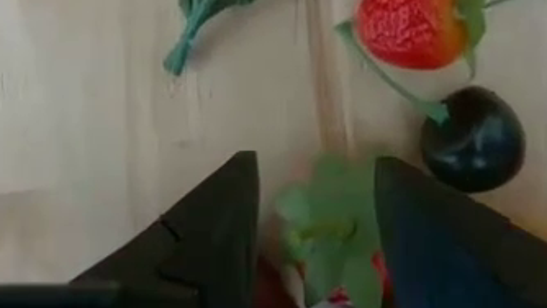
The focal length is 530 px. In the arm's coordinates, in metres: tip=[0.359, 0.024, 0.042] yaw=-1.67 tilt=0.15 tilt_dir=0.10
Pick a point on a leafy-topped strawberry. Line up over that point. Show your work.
Leafy-topped strawberry: pixel (334, 251)
Where the gripper would land: (312, 131)
Gap right in the picture ≈ 0.005 m
Gap up in the picture ≈ -0.031 m
Picture right, in the arm's axes = (cos(yaw), sin(yaw)) = (cos(-1.67), sin(-1.67)) = (-0.099, -0.995)
Picture up, in the arm's axes = (-sin(yaw), cos(yaw)) = (0.995, -0.099)
Move = gap right × picture right + gap up × picture up = 0.005 × (-0.099, -0.995) + (-0.031) × (0.995, -0.099) = (-0.031, -0.002) m
Goal = tip + move = (0.359, 0.024) + (-0.031, -0.002) = (0.328, 0.022) m
Length of the move = √((-0.031)² + (-0.002)²) = 0.031 m
Already lined up (within 0.02 m)? 0.031 ≥ 0.02, so no
